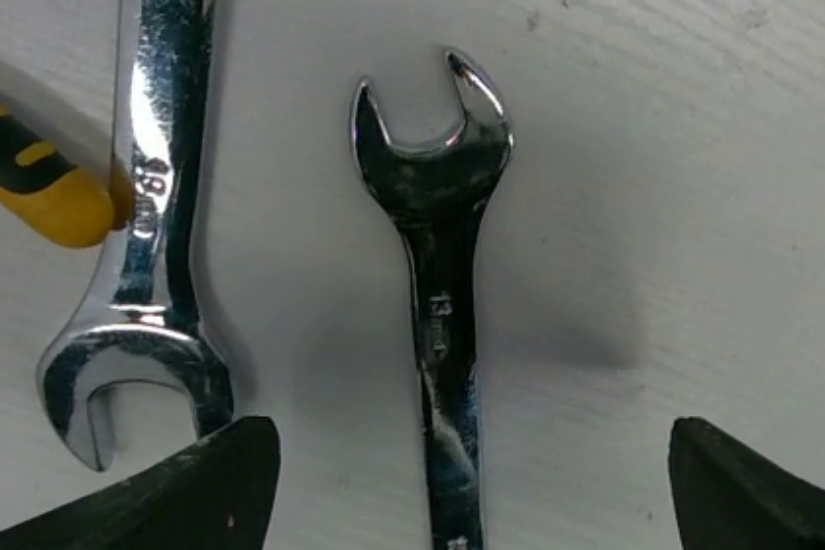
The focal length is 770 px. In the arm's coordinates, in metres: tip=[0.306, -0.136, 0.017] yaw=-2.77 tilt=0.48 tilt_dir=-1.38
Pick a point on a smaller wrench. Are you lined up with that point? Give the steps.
Smaller wrench: at (446, 378)
Spot straight below the gripper: (466, 402)
Gap right in the picture ≈ -0.004 m
Gap up in the picture ≈ 0.006 m
Picture right, in the arm's axes = (cos(yaw), sin(yaw)) = (cos(-2.77), sin(-2.77)) = (-0.932, -0.363)
Picture up, in the arm's axes = (-sin(yaw), cos(yaw)) = (0.363, -0.932)
Move = gap right × picture right + gap up × picture up = -0.004 × (-0.932, -0.363) + 0.006 × (0.363, -0.932) = (0.006, -0.004) m
New position = tip + move = (0.306, -0.136) + (0.006, -0.004) = (0.312, -0.140) m
Length of the move = √(0.006² + (-0.004)²) = 0.007 m
Lined up (within 0.02 m)? 0.007 < 0.02, so yes
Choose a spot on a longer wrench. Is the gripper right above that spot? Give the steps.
Longer wrench: at (160, 162)
Spot straight below the gripper: (466, 402)
Gap right in the picture ≈ -0.053 m
Gap up in the picture ≈ 0.052 m
Picture right, in the arm's axes = (cos(yaw), sin(yaw)) = (cos(-2.77), sin(-2.77)) = (-0.932, -0.363)
Picture up, in the arm's axes = (-sin(yaw), cos(yaw)) = (0.363, -0.932)
Move = gap right × picture right + gap up × picture up = -0.053 × (-0.932, -0.363) + 0.052 × (0.363, -0.932) = (0.068, -0.029) m
New position = tip + move = (0.306, -0.136) + (0.068, -0.029) = (0.374, -0.165) m
Length of the move = √(0.068² + (-0.029)²) = 0.074 m
Lined up (within 0.02 m)? 0.074 ≥ 0.02, so no
